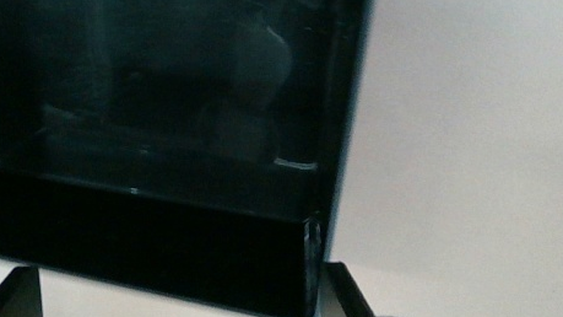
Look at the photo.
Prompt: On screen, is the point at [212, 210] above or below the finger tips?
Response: above

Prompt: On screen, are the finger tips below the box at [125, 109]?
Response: yes

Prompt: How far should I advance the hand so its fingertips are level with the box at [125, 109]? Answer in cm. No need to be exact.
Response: 24

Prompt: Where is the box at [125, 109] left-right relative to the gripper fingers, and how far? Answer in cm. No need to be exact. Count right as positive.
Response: -6

